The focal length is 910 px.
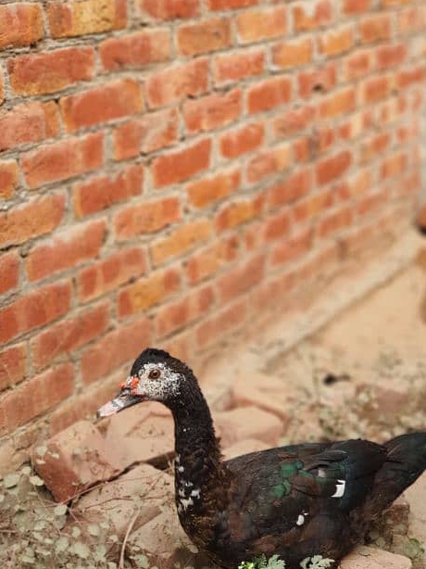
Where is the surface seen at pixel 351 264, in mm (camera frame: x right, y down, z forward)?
(826, -119, 5385)

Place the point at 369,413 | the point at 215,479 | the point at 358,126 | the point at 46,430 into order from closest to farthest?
1. the point at 215,479
2. the point at 46,430
3. the point at 369,413
4. the point at 358,126

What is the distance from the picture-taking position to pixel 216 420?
3783 mm

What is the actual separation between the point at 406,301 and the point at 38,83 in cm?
293

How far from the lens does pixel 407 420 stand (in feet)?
13.2

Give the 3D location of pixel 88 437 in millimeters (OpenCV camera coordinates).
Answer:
(-460, 566, 3343)

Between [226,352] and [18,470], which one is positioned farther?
[226,352]

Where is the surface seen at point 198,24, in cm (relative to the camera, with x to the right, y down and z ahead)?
(-6, -109, 382)

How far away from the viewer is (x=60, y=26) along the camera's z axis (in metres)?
3.19

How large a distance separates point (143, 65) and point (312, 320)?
1.89 m

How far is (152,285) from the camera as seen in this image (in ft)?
12.6

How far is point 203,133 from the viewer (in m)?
3.97

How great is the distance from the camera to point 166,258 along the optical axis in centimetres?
390

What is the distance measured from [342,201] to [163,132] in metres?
1.71

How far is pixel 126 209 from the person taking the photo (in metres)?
3.64

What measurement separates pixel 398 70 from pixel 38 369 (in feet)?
10.5

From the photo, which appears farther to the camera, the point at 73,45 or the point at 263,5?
the point at 263,5

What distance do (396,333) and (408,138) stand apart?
4.65 ft

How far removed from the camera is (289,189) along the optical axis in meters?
4.67

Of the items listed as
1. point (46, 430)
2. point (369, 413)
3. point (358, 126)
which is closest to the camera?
point (46, 430)

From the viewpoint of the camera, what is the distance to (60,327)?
11.2ft

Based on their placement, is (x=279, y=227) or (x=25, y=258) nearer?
(x=25, y=258)

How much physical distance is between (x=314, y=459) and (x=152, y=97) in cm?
159
